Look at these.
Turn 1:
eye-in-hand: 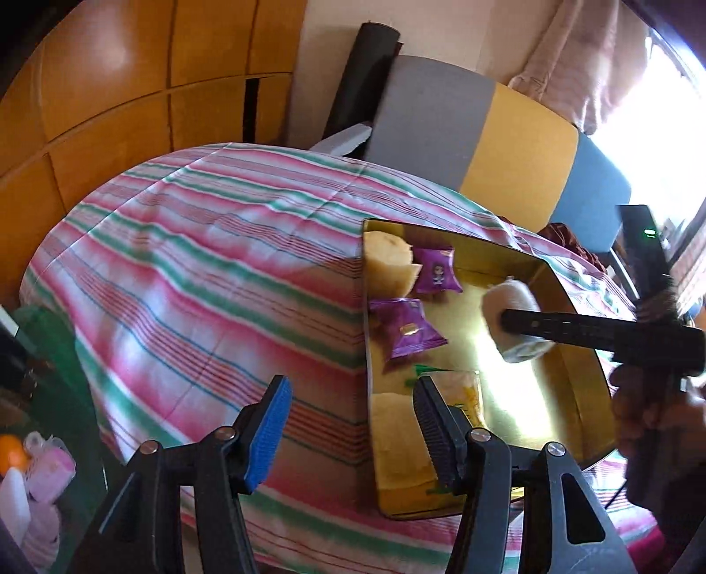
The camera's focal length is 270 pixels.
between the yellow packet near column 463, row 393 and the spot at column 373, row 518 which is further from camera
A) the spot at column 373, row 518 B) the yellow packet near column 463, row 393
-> B) the yellow packet near column 463, row 393
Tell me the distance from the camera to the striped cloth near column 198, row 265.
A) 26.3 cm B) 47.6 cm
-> A) 26.3 cm
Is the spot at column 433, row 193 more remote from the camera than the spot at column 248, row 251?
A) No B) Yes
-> B) Yes
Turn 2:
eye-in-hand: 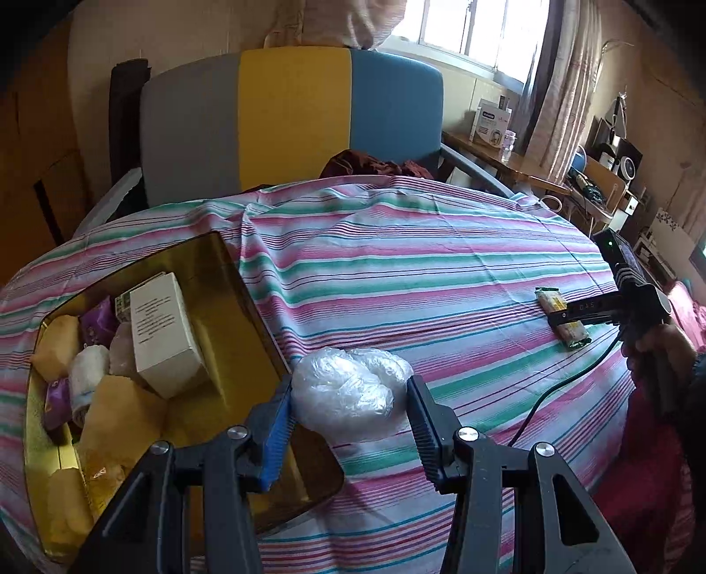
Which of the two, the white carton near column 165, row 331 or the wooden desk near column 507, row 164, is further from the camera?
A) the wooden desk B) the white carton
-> A) the wooden desk
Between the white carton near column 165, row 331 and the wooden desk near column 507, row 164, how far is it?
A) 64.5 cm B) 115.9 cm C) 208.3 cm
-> B) 115.9 cm
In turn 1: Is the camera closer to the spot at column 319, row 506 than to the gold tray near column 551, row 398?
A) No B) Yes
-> B) Yes
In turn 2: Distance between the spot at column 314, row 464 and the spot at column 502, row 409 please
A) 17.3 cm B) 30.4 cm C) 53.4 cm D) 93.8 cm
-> A) 17.3 cm
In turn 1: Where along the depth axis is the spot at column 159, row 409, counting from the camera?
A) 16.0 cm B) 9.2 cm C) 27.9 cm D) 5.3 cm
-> A) 16.0 cm
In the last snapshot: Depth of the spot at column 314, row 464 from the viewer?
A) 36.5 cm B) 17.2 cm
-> B) 17.2 cm
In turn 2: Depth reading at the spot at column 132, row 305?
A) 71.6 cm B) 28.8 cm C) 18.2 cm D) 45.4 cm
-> C) 18.2 cm
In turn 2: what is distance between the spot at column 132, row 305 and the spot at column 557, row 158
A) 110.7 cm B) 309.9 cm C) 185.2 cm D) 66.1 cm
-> C) 185.2 cm
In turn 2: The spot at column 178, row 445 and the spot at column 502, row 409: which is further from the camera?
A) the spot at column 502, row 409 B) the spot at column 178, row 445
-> A) the spot at column 502, row 409
